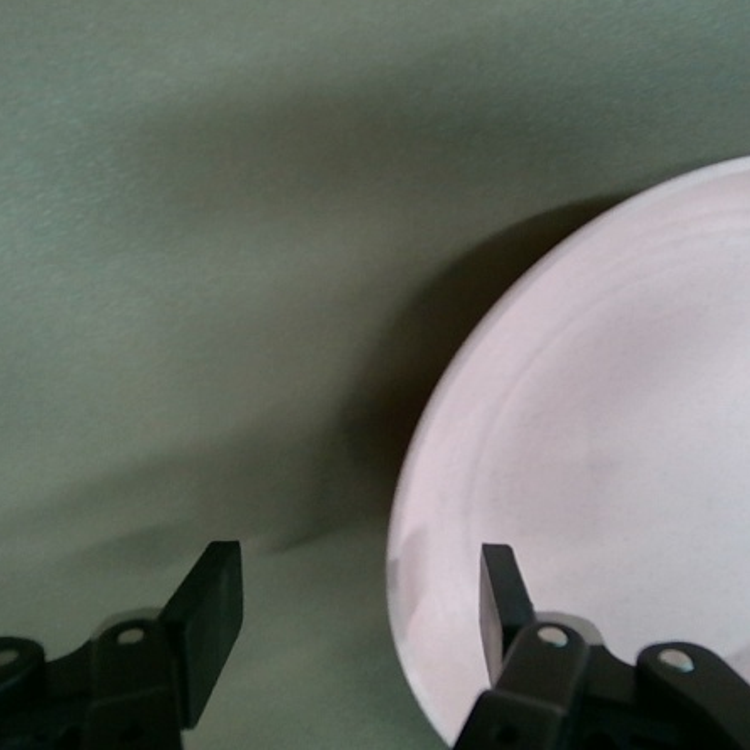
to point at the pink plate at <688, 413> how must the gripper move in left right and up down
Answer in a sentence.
The sideways and vertical offset from the gripper's axis to the pink plate at <688, 413> is 9.1 cm right and 4.3 cm up.
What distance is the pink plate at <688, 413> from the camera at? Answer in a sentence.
The distance from the camera to the pink plate at <688, 413> is 18.2 cm.
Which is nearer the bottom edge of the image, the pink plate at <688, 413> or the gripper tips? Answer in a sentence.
The gripper tips are nearer the bottom of the image than the pink plate at <688, 413>.
